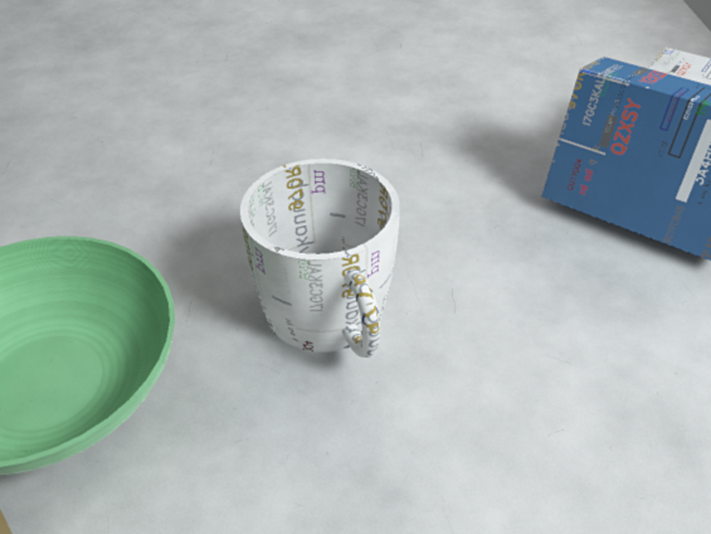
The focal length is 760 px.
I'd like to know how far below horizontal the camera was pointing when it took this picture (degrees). 43
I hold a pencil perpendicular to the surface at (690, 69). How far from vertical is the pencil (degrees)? 0
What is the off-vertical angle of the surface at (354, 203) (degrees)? 3
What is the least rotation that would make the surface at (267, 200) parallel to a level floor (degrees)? 88
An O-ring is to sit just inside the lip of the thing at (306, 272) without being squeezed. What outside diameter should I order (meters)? 0.08
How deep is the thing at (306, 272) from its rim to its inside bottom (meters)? 0.08
